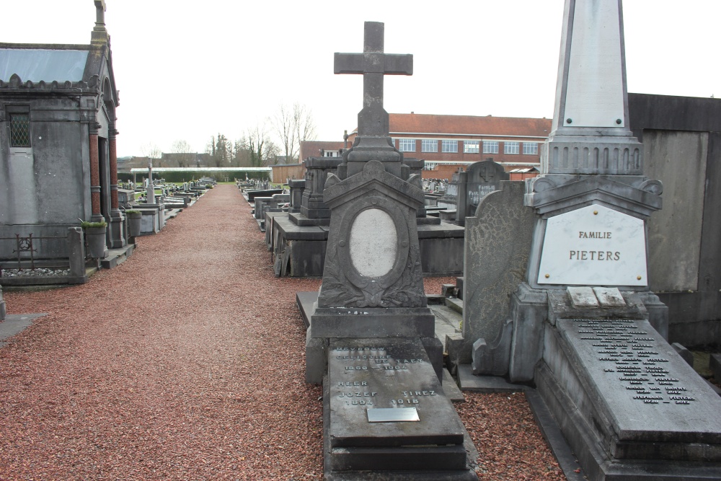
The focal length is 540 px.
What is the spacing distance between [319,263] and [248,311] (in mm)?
2721

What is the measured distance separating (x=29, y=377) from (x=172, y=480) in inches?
97.7

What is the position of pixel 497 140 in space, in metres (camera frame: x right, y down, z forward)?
(15.57, -11.42, 61.97)

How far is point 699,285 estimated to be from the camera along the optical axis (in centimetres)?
570

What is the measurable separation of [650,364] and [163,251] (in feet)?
38.2

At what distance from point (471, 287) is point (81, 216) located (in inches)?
338

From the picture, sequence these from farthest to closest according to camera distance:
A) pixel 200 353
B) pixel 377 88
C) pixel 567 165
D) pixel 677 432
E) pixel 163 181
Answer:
pixel 163 181 > pixel 377 88 > pixel 200 353 > pixel 567 165 > pixel 677 432

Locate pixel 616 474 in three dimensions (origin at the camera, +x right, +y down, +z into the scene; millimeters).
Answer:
(1419, 1297, 3020)

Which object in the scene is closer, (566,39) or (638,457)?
(638,457)

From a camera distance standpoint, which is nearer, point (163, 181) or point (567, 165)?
point (567, 165)

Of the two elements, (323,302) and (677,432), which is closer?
(677,432)

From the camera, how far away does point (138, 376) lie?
16.1 feet

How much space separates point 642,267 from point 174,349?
4547 mm

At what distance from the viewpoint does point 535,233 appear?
4.65 m

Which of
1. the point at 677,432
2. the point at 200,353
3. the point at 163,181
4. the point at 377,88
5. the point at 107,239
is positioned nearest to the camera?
the point at 677,432

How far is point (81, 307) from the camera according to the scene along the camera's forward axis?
299 inches

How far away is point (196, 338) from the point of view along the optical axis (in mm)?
6121

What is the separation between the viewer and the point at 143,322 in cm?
681

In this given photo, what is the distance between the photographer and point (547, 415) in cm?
400

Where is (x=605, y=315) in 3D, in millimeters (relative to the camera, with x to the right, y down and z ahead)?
(1918, 587, 4262)

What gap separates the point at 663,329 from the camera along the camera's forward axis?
438cm

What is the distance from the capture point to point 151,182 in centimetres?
2266

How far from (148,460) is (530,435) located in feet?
8.43
